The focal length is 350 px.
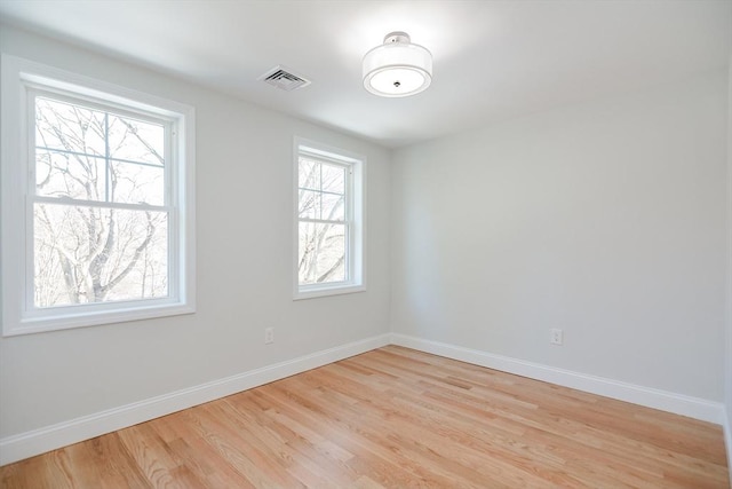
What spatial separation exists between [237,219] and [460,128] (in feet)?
7.78

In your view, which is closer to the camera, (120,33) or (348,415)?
(120,33)

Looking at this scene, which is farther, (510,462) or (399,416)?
(399,416)

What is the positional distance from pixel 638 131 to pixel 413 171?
211 centimetres

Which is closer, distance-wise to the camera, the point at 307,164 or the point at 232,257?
the point at 232,257

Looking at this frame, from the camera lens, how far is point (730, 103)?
215 centimetres

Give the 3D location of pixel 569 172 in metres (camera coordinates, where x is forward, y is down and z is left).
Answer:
(2.99, -0.62, -1.75)

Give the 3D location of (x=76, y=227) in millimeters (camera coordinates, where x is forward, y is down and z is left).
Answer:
(2225, -110, 1858)

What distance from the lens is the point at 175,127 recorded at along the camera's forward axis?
2.63m

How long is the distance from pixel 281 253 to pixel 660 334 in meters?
3.08

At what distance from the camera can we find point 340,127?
3566 millimetres

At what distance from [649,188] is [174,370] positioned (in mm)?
3767

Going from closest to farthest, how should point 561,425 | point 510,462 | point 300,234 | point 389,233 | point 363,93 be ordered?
point 510,462 < point 561,425 < point 363,93 < point 300,234 < point 389,233

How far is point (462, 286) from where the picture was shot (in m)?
3.68

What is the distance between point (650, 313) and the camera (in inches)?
103

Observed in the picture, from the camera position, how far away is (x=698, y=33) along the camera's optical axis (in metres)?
1.98

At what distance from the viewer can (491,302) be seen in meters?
3.46

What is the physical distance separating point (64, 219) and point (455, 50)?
8.77ft

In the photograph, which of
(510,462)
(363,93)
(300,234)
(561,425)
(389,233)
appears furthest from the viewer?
(389,233)

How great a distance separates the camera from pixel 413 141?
4.01 m

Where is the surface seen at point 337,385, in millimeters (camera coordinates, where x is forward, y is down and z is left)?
(2998, 1215, 242)

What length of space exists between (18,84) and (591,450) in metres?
3.89

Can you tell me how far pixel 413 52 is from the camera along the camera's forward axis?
1.92 m
